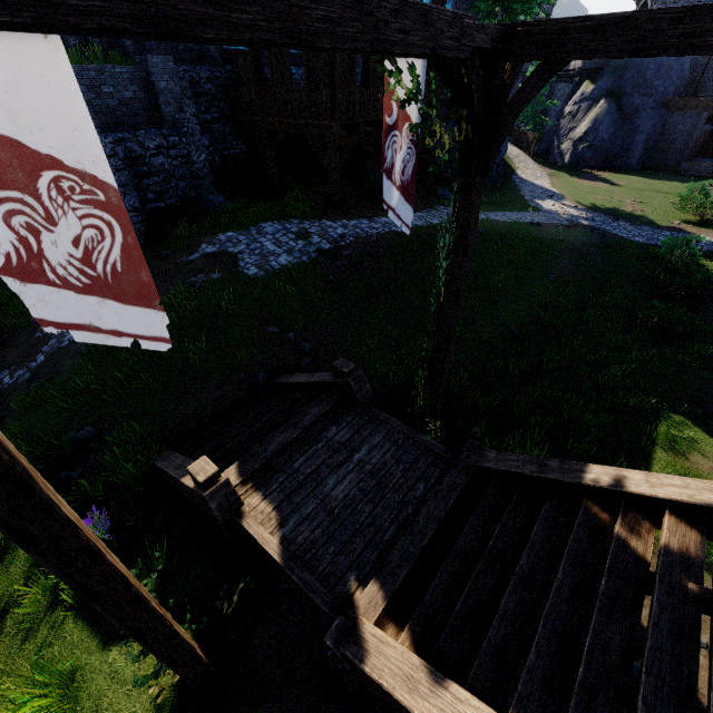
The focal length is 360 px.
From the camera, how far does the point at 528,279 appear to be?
15.6m

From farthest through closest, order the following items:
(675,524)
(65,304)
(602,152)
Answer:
1. (602,152)
2. (675,524)
3. (65,304)

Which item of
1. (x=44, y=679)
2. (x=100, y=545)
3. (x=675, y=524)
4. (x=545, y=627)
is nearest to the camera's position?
(x=100, y=545)

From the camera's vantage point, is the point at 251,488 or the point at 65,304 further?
the point at 251,488

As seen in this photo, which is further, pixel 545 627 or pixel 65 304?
pixel 545 627

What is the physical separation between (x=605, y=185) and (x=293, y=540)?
1541 inches

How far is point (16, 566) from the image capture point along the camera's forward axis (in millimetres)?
5918

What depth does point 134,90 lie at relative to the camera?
517 inches

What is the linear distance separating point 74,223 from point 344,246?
1072 centimetres

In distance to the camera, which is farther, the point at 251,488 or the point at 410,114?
the point at 251,488

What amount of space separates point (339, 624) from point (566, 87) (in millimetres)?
58705

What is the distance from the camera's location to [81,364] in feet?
29.2

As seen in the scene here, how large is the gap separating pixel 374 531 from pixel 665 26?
20.5 feet

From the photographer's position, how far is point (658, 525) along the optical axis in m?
4.02

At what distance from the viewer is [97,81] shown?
1227 centimetres

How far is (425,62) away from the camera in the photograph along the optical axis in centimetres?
413

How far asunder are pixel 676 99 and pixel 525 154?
1313 centimetres

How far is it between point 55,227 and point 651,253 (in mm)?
24308

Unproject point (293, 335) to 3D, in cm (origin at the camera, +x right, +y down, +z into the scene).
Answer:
(-173, -57, 979)

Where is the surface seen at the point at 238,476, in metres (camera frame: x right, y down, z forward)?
(-1.81, 1.85, 5.50)

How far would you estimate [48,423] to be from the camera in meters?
7.76

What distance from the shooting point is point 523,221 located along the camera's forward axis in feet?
69.2

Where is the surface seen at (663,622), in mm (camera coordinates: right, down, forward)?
(2610, 2259, 3031)
